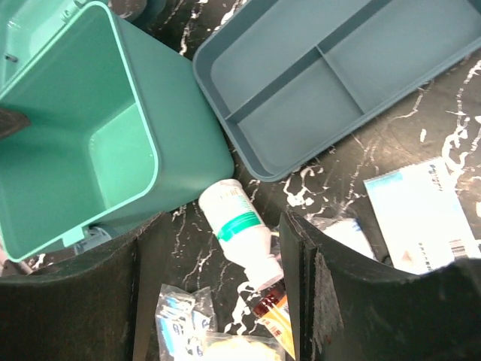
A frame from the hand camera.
How far do I need to slide sideways to line up with the white bottle? -> 1 centimetre right
From the fingertips, how far forward (along the gripper axis) is the white bottle? -> 4 centimetres
